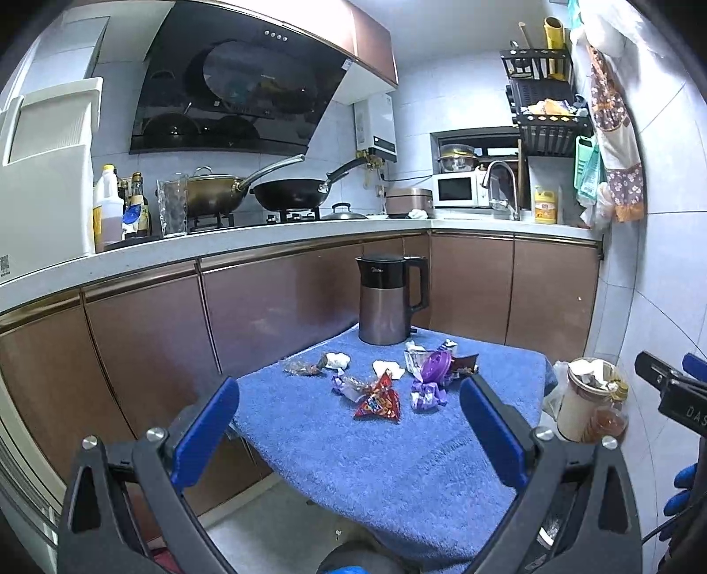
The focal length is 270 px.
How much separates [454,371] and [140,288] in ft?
2.091

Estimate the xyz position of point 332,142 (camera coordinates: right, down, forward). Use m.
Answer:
(-0.110, -0.955, 1.486)

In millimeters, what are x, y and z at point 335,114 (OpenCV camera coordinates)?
(-92, -1183, 1466)

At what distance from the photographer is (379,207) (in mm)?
1943

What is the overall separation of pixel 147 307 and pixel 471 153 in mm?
1975

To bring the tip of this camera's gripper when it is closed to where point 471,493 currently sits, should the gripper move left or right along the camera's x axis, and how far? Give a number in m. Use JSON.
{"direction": "right", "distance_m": 0.161}

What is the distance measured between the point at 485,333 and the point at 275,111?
1.475 meters

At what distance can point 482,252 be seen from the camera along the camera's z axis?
120.8 centimetres

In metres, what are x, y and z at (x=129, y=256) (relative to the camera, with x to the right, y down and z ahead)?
(-0.397, -0.073, 0.366)

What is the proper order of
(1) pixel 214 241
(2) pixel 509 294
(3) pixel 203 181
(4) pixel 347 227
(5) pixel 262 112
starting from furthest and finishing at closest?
(2) pixel 509 294 → (5) pixel 262 112 → (4) pixel 347 227 → (3) pixel 203 181 → (1) pixel 214 241

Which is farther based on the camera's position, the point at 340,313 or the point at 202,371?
the point at 340,313

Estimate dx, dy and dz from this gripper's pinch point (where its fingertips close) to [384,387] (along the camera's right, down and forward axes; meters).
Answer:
(0.060, 0.121, 0.315)

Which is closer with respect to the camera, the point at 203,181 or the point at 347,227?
the point at 203,181

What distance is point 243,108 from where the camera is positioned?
83.9 centimetres

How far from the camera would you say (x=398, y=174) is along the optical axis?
192.0 centimetres

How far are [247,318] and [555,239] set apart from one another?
4.149 feet

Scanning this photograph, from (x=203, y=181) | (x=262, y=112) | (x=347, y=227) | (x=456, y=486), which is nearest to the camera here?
(x=456, y=486)

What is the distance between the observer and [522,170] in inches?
51.90

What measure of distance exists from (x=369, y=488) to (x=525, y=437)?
31.9cm

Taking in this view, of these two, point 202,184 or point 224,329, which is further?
point 202,184

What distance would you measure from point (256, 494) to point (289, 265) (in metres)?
0.704

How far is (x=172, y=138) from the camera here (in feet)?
2.483

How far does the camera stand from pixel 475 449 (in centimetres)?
34.0

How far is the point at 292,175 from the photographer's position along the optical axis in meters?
1.314

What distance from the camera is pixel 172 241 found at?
431mm

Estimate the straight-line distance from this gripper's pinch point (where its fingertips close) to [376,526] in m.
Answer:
0.274

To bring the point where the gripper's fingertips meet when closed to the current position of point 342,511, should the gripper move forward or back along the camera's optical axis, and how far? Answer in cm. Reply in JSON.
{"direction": "forward", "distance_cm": 14.4}
